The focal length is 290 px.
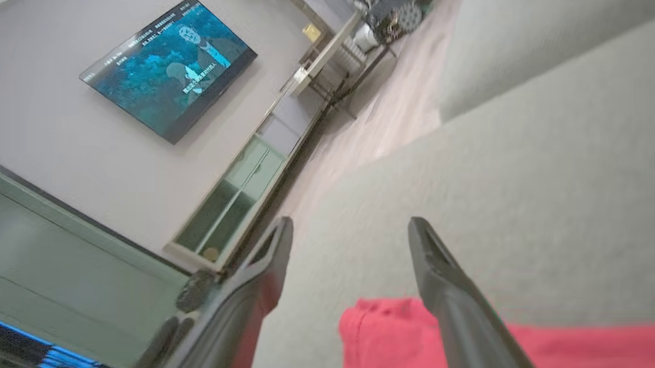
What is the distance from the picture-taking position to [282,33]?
310.1 centimetres

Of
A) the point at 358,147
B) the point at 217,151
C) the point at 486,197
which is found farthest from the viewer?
the point at 217,151

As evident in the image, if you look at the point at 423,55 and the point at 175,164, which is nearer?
the point at 423,55

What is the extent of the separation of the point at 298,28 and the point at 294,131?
136.9 centimetres

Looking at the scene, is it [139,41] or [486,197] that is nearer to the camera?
[486,197]

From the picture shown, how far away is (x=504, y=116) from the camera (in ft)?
0.977

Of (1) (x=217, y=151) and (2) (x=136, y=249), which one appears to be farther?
(1) (x=217, y=151)

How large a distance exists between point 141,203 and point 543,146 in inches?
95.39

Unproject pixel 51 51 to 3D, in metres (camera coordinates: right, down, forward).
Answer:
(-1.888, -0.908, 2.102)

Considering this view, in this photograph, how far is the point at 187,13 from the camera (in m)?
2.577

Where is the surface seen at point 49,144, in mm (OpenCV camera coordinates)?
(-1808, -260, 1990)

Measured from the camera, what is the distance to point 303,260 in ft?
1.557

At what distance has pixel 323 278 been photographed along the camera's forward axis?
38.1 centimetres

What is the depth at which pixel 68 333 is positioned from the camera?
1.978 meters

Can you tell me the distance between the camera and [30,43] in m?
2.056

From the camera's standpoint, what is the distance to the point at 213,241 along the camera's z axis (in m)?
2.126

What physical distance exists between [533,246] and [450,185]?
0.383ft

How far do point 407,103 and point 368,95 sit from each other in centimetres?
76.0

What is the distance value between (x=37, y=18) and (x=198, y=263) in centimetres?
202.4

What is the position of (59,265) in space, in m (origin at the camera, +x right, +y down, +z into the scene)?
(-1.834, 0.560, 2.041)

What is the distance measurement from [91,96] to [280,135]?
52.15 inches

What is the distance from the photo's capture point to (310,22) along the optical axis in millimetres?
3248

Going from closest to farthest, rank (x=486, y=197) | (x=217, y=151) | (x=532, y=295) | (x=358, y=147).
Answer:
(x=532, y=295)
(x=486, y=197)
(x=358, y=147)
(x=217, y=151)
